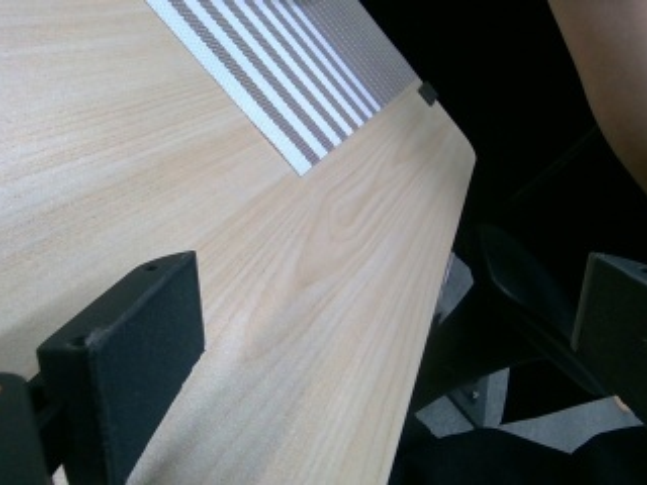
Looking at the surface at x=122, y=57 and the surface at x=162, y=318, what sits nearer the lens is the surface at x=162, y=318.
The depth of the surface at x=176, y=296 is 86 millimeters.
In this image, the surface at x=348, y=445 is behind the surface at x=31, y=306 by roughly 41 millimeters.
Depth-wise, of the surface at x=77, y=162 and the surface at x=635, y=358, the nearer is the surface at x=635, y=358.
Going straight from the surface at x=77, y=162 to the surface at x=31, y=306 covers 48 millimeters.
